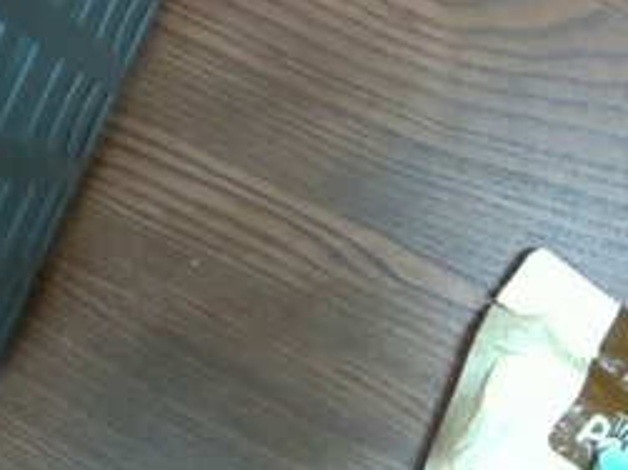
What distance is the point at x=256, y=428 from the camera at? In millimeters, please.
331 mm
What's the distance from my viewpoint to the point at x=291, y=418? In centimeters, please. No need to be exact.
33 cm
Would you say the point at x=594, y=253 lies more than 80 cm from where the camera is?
no
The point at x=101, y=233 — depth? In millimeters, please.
335 mm
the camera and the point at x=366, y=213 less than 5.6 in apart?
no
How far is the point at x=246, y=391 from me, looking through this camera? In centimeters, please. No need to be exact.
33 cm
